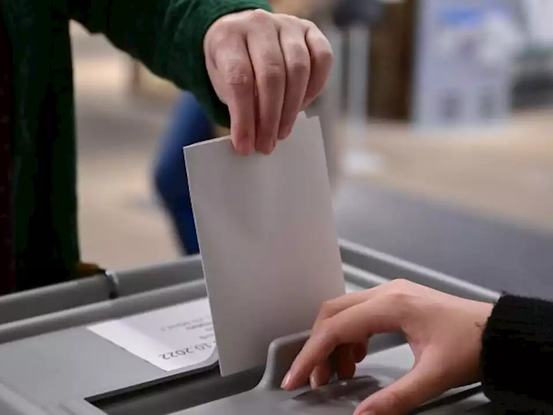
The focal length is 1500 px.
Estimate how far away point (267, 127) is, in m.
1.122
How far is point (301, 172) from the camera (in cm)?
114.9
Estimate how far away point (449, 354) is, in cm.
108.6
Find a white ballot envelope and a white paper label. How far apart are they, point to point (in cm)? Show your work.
White ballot envelope: at (264, 239), depth: about 113.6 cm
White paper label: at (165, 335), depth: about 121.8 cm
Offset across the image: about 11.4 cm
Depth offset = 121.8 - 113.6 = 8.2 cm
Total distance = sqrt(offset across the image^2 + depth offset^2) = sqrt(11.4^2 + 8.2^2) = 14.0 cm
